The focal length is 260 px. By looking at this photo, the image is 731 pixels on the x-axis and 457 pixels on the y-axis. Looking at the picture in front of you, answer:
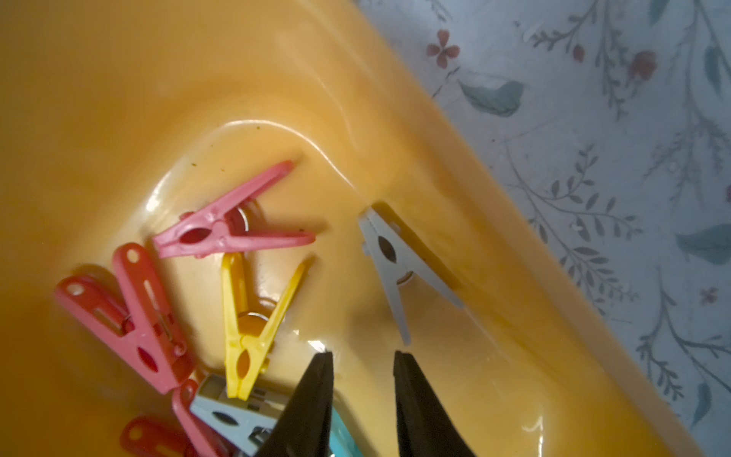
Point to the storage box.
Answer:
(277, 99)

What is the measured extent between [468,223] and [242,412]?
12.0 cm

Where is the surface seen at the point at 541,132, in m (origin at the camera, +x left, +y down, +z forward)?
(-0.078, -0.037, 0.111)

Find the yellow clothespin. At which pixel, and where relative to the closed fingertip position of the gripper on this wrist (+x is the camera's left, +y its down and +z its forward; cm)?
[253, 320], offset (4.4, -1.4, 0.8)

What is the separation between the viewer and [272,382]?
0.383 feet

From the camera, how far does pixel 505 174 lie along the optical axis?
0.371ft

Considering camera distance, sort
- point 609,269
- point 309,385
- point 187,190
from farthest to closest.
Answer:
1. point 609,269
2. point 187,190
3. point 309,385

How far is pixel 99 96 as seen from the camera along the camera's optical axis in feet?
0.306

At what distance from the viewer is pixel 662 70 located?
11.1 cm

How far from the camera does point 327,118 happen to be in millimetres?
100

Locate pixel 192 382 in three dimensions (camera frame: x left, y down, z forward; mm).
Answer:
(72, 63, 109)

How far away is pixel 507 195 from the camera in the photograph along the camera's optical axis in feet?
0.377

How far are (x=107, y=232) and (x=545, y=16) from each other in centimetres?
19.2

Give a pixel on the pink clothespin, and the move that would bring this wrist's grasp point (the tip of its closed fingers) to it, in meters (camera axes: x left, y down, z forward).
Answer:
(230, 231), offset (0.049, -0.048, -0.002)

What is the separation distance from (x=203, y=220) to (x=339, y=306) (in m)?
0.062

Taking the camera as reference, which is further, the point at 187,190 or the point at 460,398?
the point at 460,398

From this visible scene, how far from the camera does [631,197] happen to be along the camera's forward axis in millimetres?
119

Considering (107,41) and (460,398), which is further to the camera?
(460,398)

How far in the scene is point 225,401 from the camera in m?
0.104

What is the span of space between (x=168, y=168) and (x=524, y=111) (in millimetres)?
145

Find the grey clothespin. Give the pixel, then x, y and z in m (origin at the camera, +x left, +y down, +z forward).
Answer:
(399,269), at (-0.015, 0.017, 0.101)
